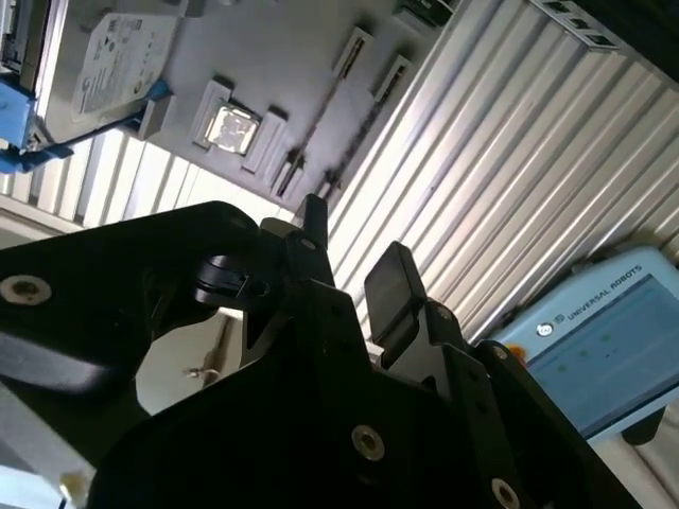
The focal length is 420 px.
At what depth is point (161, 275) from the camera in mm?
84

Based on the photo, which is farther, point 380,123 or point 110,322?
point 380,123

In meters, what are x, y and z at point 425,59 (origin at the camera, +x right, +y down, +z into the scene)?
(0.068, -0.152, 0.326)

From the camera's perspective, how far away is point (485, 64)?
12.93 inches

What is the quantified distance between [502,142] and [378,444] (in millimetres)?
348

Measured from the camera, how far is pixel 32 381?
62 mm

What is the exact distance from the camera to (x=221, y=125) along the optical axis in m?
0.332

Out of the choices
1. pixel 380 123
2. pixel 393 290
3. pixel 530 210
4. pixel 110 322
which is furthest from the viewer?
pixel 530 210

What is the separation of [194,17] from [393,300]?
0.920ft

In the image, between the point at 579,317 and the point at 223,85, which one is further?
the point at 579,317

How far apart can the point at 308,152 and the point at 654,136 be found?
0.299 meters

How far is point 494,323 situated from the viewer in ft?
1.501

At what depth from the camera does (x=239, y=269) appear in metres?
0.098

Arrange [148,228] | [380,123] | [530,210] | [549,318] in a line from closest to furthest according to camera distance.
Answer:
[148,228] → [380,123] → [530,210] → [549,318]

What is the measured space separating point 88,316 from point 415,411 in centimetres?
5.9

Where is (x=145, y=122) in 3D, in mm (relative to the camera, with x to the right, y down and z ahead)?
(-140, -96, 303)

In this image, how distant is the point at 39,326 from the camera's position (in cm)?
6.2

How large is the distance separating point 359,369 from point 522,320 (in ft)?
1.295

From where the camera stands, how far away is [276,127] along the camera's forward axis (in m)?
0.335

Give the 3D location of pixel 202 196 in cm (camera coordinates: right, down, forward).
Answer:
(-12.4, -5.2, 37.9)

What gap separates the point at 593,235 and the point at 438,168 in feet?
0.574

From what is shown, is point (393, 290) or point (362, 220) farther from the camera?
point (362, 220)

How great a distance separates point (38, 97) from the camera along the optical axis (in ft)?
0.625
